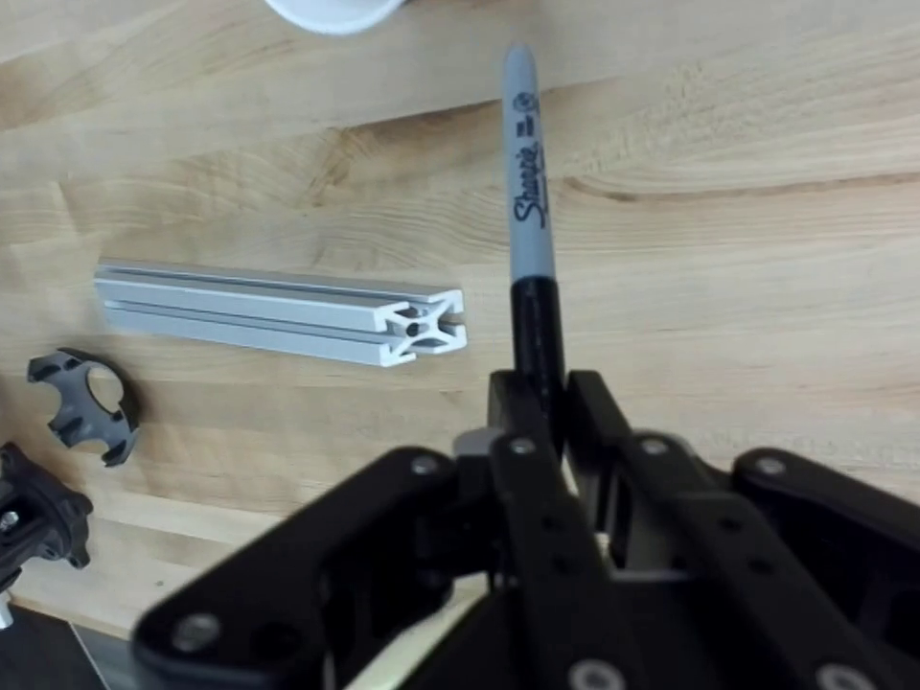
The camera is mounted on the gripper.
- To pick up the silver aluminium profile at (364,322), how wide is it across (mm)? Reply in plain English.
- Approximately 49 mm.
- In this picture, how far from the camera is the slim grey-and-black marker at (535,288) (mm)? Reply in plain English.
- 178 mm, roughly.
